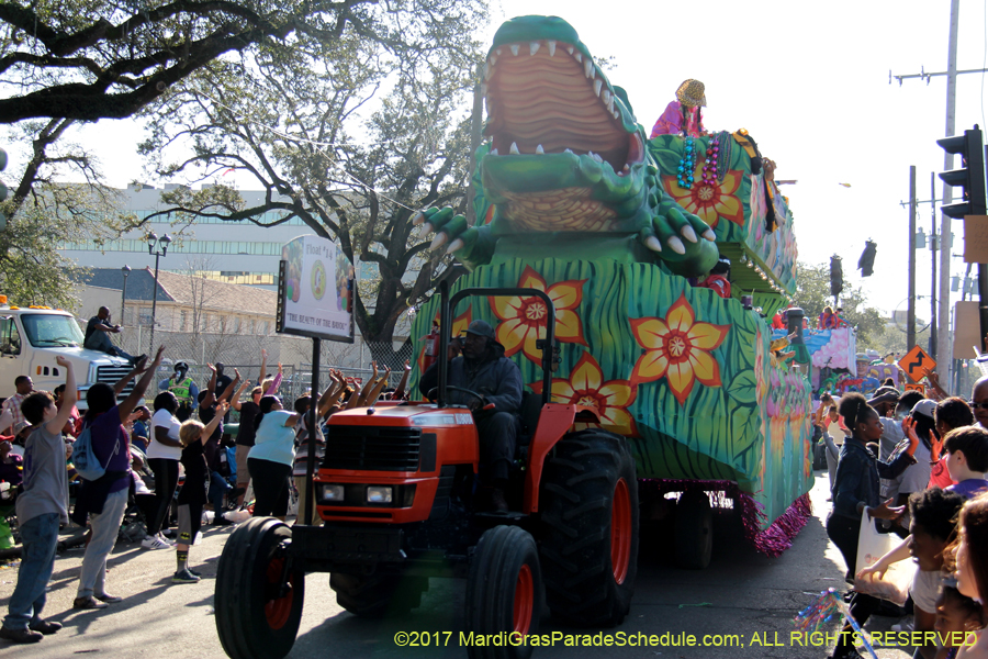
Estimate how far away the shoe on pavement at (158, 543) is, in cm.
914.8
